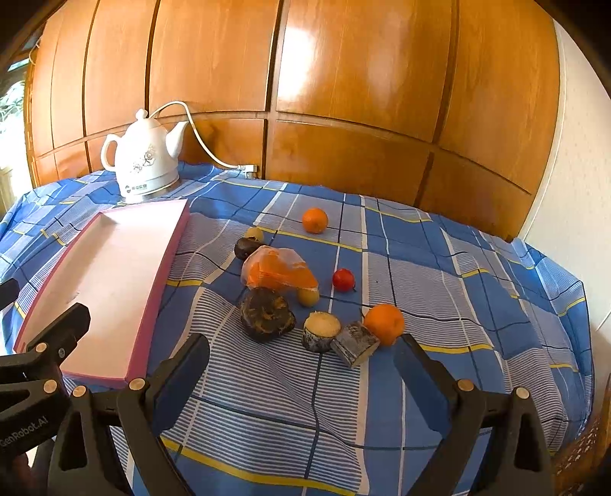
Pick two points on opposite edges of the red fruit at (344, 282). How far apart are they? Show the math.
Actual span: about 2.8 cm
Opposite edges: (344, 268), (344, 292)
Apparent span = 292 - 268 = 24 px
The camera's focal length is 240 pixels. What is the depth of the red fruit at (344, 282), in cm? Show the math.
Distance = focal length * actual span / apparent span = 240 * 2.8 / 24 = 28.0 cm
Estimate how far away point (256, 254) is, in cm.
23.4
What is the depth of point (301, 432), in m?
0.13
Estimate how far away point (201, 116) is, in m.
0.47
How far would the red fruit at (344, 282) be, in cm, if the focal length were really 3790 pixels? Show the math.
Distance = focal length * actual span / apparent span = 3790 * 2.8 / 24 = 442.2 cm
